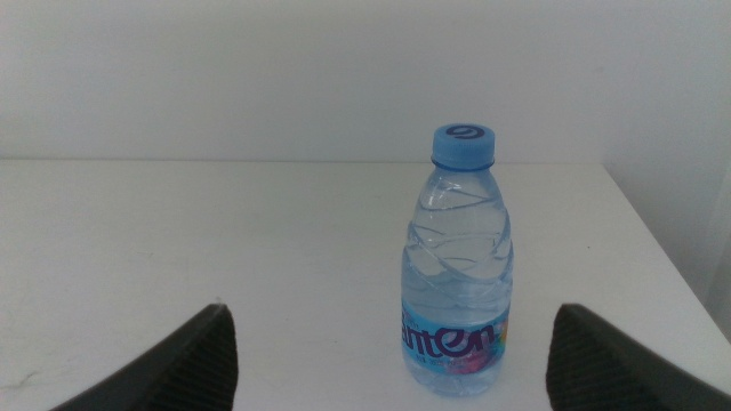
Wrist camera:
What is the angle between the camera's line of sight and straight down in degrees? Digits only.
63
